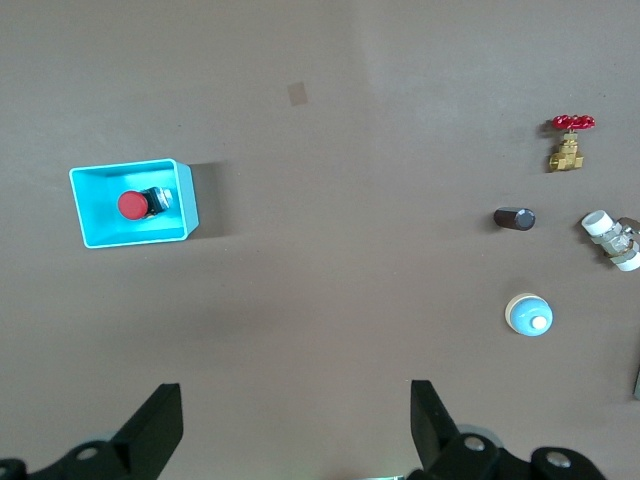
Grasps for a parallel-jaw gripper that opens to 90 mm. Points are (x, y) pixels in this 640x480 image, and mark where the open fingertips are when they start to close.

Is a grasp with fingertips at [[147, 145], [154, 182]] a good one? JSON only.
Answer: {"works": true}

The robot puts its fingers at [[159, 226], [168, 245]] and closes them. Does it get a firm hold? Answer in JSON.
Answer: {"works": true}

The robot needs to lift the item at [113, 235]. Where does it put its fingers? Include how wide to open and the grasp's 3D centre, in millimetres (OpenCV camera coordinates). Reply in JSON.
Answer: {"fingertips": [[132, 156], [136, 176]], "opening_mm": 28, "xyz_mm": [-261, -108, 534]}

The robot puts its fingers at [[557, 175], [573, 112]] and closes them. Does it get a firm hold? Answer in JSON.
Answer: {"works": true}

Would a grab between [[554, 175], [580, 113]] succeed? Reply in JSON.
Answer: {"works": true}

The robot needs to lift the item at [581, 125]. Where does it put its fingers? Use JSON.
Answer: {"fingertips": [[562, 173], [563, 112]]}

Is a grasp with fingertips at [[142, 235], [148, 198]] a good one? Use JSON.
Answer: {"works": false, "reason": "finger_hits_object"}

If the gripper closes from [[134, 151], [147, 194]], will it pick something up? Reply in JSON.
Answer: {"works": false, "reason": "finger_hits_object"}

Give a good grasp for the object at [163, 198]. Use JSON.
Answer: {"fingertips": [[138, 181], [149, 223]]}

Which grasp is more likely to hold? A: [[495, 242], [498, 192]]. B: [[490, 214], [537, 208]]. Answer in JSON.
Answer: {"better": "B", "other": "slips"}

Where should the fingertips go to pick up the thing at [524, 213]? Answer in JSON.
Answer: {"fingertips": [[507, 235], [520, 200]]}

